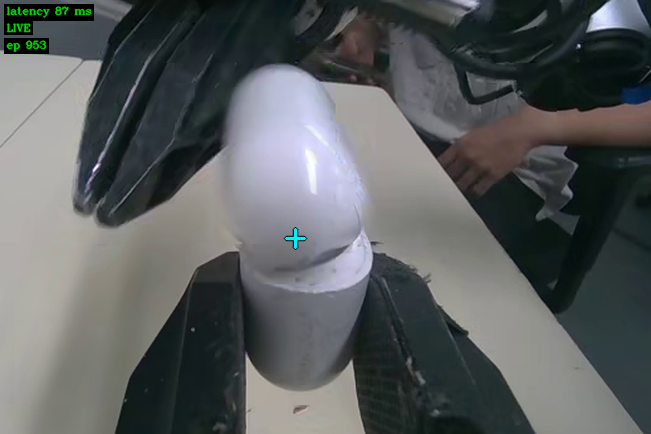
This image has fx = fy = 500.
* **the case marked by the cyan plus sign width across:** 2 cm
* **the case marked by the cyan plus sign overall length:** 5 cm
